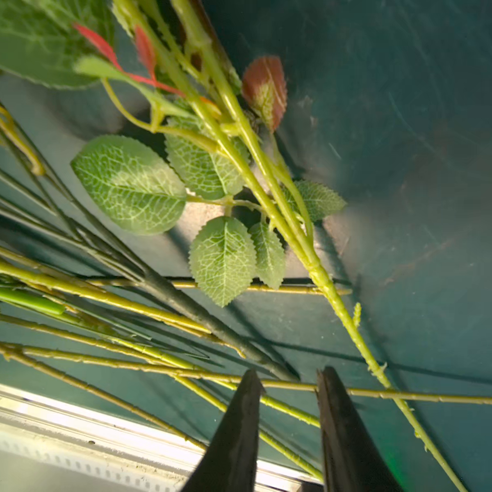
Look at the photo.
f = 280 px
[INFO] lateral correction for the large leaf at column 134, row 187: left
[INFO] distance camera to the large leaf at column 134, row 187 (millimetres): 109
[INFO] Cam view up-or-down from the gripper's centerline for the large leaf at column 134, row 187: up
